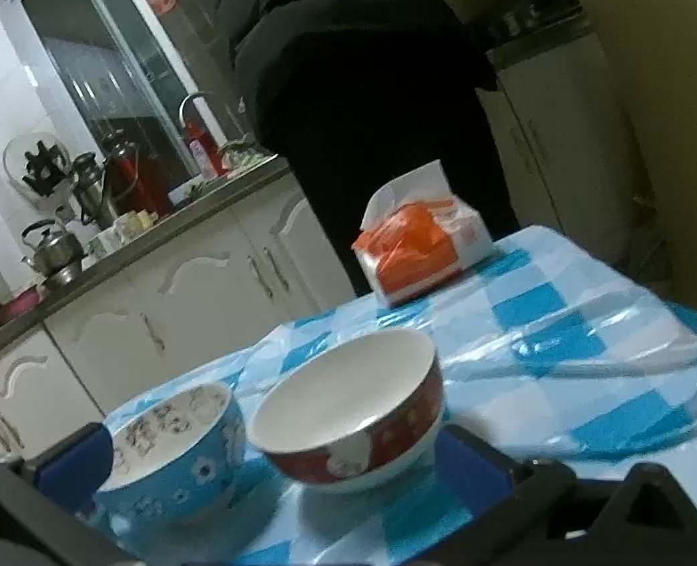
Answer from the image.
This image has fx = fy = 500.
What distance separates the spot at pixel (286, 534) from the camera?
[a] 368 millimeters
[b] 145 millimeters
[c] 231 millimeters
c
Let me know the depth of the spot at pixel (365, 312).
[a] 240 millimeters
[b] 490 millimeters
b
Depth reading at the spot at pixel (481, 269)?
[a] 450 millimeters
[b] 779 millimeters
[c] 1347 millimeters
a
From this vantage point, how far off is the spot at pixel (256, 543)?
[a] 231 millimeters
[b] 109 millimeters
a
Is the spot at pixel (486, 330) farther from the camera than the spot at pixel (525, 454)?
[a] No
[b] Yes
b
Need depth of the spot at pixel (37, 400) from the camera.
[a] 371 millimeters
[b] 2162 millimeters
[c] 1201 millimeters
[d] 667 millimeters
c
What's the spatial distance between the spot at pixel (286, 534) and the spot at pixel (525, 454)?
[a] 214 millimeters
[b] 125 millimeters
b
